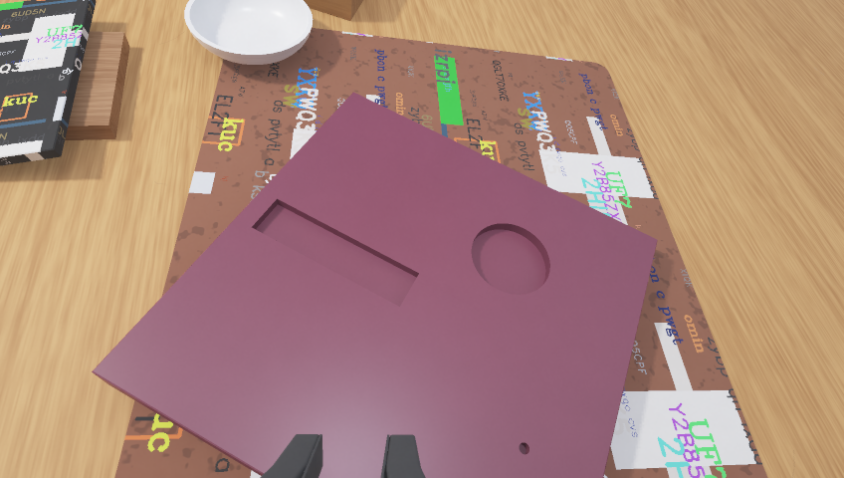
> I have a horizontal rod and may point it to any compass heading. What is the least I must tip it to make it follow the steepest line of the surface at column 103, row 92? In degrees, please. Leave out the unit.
0
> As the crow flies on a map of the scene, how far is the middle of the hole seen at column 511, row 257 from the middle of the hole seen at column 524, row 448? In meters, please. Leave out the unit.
0.09
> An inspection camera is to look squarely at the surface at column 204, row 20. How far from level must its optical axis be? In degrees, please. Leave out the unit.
41
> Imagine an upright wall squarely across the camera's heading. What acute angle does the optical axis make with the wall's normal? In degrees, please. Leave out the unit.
56
